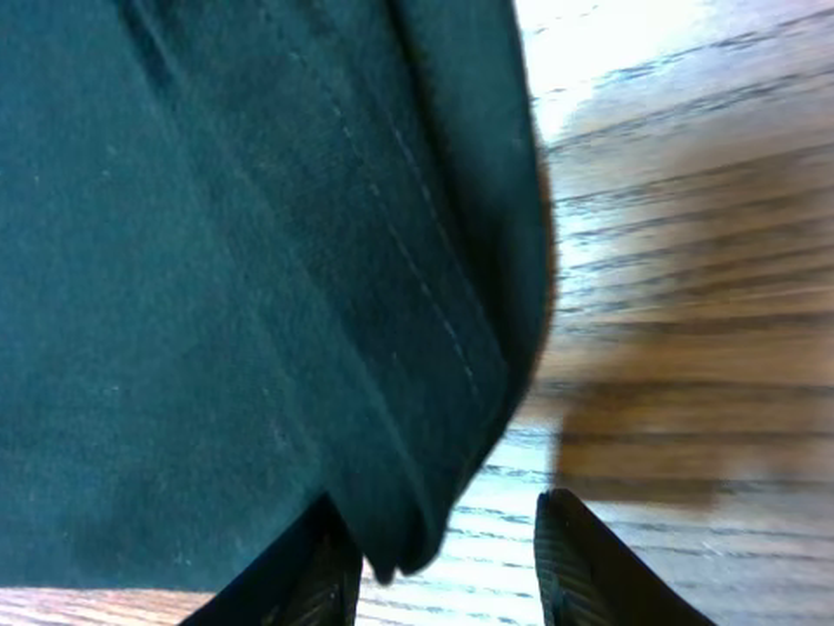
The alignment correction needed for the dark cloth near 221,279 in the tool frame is 0.04 metres to the left and 0.03 metres up.
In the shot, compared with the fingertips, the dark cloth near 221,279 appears higher.
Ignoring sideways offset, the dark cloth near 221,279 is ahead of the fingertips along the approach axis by 0.03 metres.
